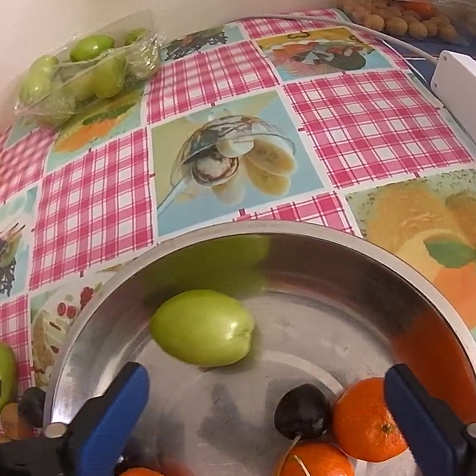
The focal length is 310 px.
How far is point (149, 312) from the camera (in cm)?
16.8
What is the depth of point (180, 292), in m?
0.169
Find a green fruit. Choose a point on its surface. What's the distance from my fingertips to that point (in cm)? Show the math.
Where the fingertips would meet: at (266, 362), depth ≈ 12.9 cm
Green fruit: at (202, 334), depth ≈ 14.5 cm
Forward = object depth − fingertip depth = 14.5 − 12.9 = 1.6 cm
Right of the fingertips ≈ -3.0 cm
Down from the fingertips ≈ -0.9 cm
Total distance = √(forward² + right² + down²) = √(1.6² + (-3.0)² + (-0.9)²) = 3.5 cm
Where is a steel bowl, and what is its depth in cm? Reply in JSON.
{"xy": [351, 308], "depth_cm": 16.1}
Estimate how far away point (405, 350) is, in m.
0.147
